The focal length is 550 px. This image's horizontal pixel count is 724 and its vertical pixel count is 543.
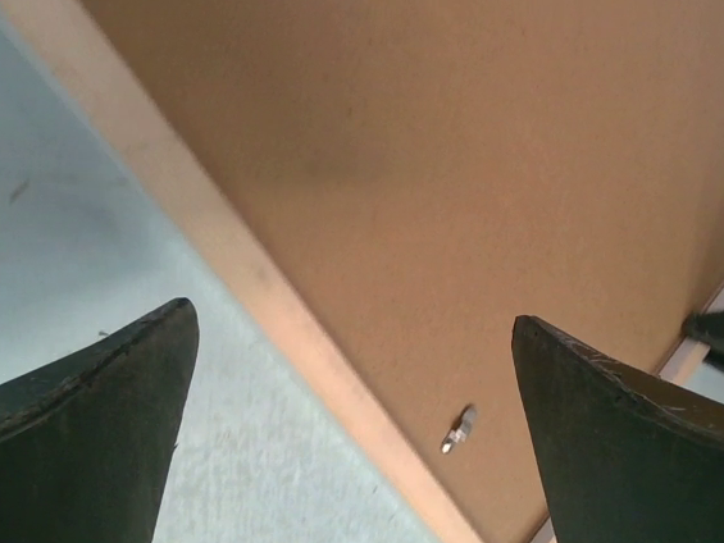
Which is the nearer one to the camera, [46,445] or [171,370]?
[46,445]

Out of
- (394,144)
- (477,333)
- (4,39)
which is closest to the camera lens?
(4,39)

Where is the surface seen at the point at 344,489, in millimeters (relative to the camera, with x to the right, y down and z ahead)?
(-7, 88, 223)

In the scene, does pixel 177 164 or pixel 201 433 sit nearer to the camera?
pixel 177 164

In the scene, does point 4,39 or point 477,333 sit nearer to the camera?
point 4,39

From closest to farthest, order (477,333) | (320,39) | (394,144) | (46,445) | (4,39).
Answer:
1. (46,445)
2. (4,39)
3. (320,39)
4. (394,144)
5. (477,333)

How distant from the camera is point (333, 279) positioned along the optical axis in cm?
18.9

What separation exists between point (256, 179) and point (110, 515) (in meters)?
0.098

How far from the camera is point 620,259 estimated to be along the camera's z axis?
11.06 inches

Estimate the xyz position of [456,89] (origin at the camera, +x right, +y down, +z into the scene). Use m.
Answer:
(0.035, -0.067, 0.202)

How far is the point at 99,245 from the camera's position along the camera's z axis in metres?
0.153

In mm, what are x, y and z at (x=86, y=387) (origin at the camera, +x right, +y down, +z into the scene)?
(-46, 19, 92)

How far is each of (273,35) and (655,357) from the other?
11.08 inches

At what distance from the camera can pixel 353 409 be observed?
202mm

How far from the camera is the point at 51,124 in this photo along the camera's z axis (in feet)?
0.461

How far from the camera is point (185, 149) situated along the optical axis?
149 mm

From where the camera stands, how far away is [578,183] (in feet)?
0.820

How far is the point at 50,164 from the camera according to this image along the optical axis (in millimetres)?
142

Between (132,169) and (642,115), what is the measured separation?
23.6 centimetres

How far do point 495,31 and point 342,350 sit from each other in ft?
0.433

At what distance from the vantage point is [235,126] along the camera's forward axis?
15.9cm

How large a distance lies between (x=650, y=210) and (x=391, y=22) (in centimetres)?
18.2

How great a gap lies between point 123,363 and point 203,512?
0.107 m
